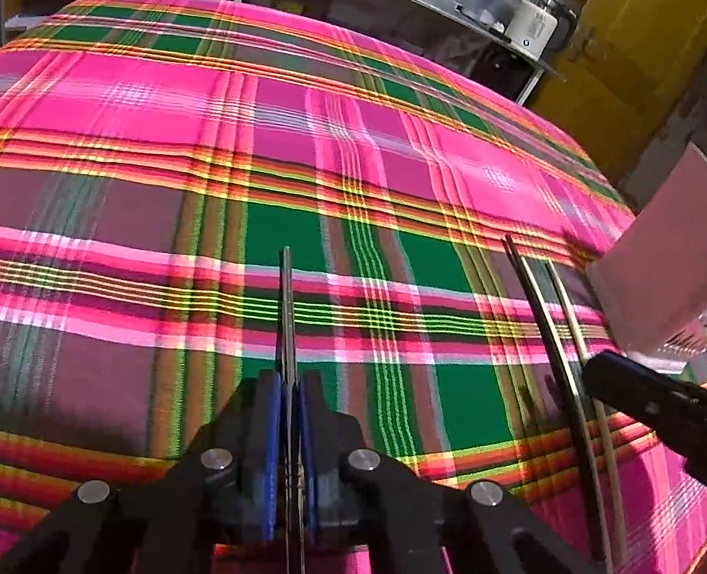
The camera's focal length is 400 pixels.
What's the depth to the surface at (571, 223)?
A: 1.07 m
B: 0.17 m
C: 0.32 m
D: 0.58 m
C
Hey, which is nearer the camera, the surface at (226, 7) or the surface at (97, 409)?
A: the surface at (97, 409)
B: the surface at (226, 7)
A
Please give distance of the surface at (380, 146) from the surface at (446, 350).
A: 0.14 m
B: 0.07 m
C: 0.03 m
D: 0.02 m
A
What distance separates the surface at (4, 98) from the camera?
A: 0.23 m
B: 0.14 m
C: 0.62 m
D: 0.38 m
B
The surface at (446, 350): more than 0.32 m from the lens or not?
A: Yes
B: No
B
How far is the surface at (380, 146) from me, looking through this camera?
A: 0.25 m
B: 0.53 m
A
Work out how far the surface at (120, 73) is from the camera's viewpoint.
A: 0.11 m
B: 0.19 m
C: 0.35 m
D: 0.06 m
B
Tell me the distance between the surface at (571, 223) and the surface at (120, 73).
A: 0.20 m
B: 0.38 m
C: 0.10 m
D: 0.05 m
B
